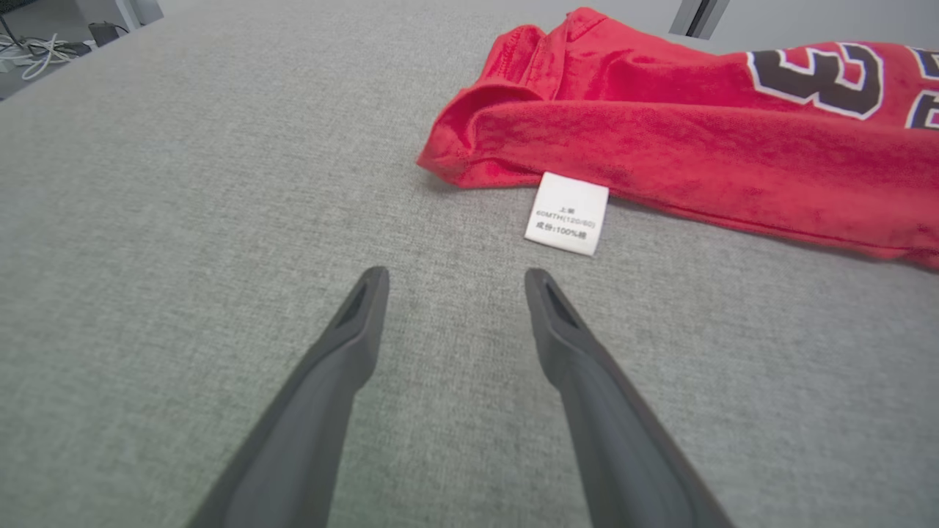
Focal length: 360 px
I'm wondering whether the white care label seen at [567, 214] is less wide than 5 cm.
Yes.
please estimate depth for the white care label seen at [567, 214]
About 13.7 cm.
